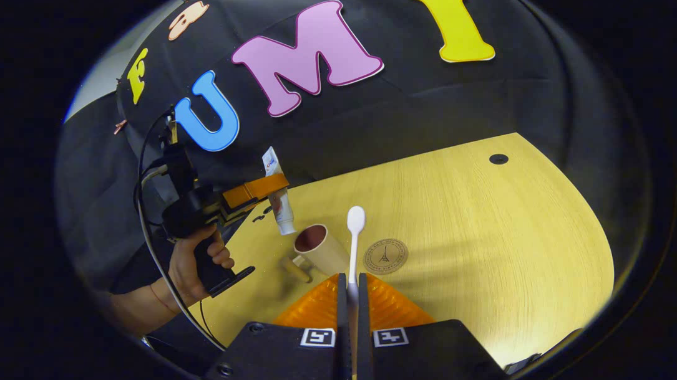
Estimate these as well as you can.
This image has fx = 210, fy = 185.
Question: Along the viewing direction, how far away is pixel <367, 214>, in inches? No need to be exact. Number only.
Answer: 19

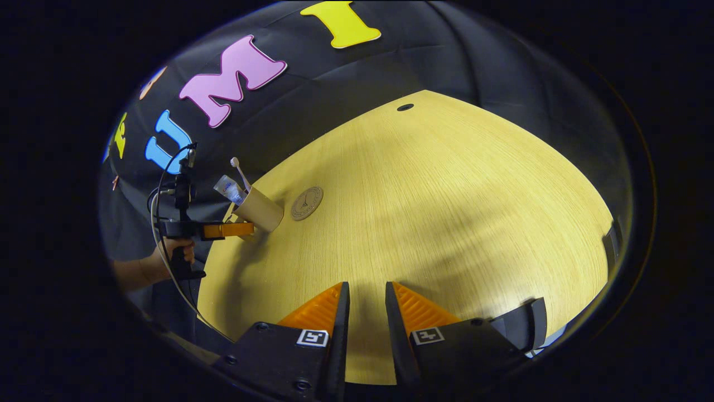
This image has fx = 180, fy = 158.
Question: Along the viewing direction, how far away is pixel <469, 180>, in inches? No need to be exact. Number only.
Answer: 8

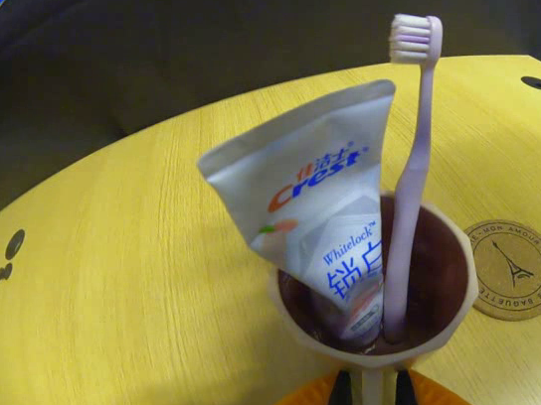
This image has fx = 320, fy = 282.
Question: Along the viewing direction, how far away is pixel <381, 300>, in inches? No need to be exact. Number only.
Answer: 5

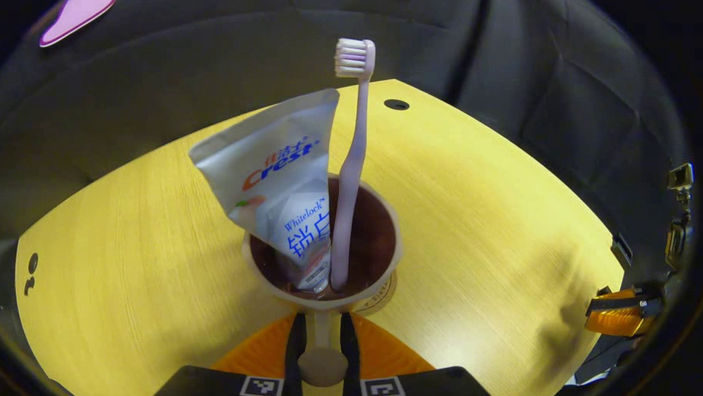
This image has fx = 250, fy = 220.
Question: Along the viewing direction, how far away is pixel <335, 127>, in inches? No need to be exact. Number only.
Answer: 16

